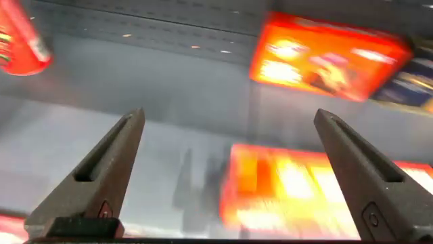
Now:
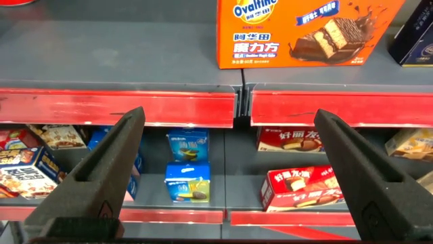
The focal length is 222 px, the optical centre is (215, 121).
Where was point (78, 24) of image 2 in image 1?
[87, 121]
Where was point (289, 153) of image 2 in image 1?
hidden
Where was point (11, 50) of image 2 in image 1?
[17, 156]
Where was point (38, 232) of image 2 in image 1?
on the gripper
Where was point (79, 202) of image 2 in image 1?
on the gripper
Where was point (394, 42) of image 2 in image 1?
hidden
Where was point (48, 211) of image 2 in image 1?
on the gripper
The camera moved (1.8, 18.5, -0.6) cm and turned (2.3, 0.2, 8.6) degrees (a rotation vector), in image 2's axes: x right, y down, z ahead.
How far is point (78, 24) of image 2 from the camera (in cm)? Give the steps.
In image 1: (87, 121)
Lens distortion: small
Without the rotation = (87, 121) rotated by (-2.3, -0.2, -8.6) degrees = (88, 149)
Disparity in y = 149 - 24 = 125 px
Pixels from centre = 149 - 121 = 28 px
Depth = (focal length × move down - pixels from centre × move ahead) / disparity = (222 × 18.5 - 28 × (-0.6)) / 125 = (4107 - (-16.8)) / 125 = 4123.8 / 125 = 33.0 cm
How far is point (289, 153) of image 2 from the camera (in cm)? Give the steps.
In image 1: hidden, so can't triangulate
Depth ≈ 63.9 cm
